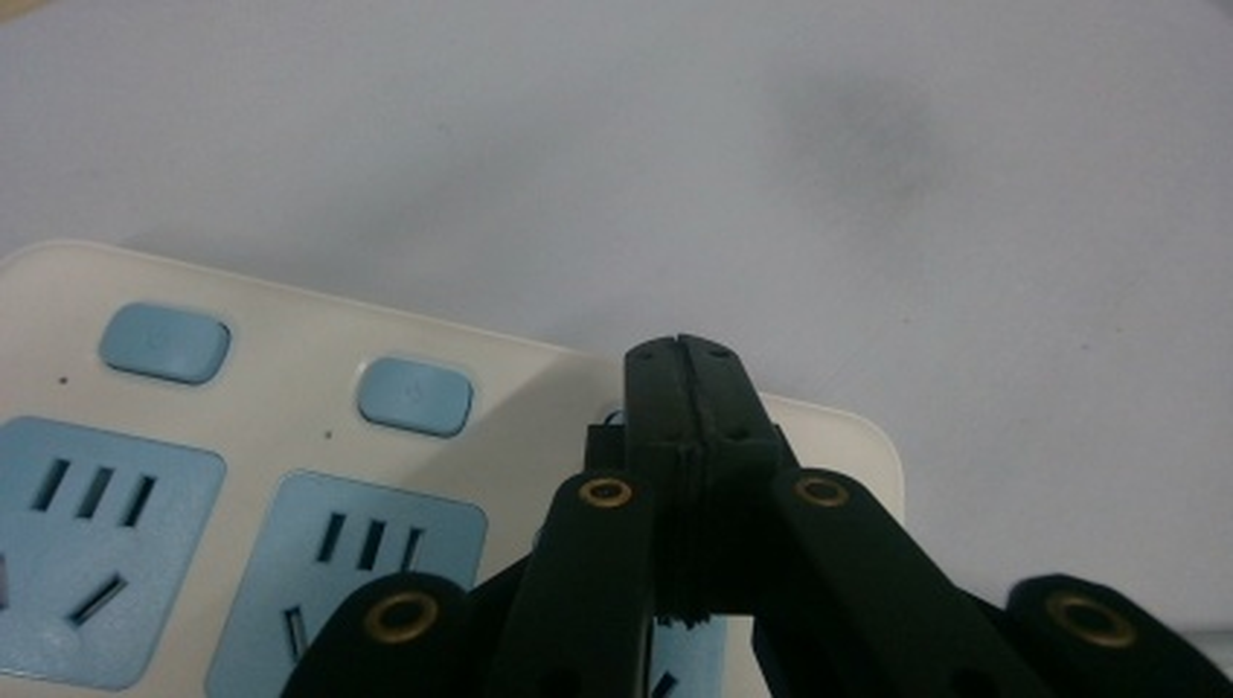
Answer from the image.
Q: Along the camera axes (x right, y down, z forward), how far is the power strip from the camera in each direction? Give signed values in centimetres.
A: (-4.3, 1.4, 10.6)
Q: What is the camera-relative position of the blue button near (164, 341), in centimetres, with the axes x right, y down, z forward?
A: (-7.6, -0.1, 10.5)
